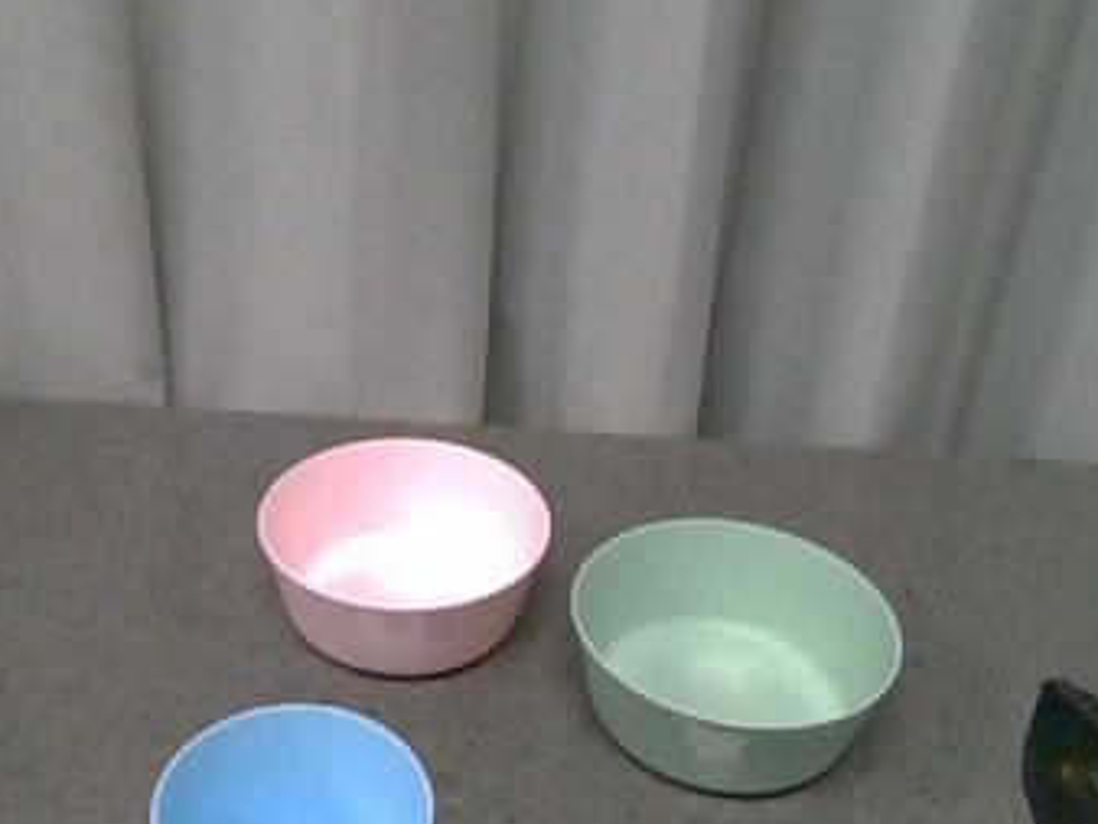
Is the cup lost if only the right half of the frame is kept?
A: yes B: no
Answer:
A
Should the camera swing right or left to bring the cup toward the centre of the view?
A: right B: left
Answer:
B
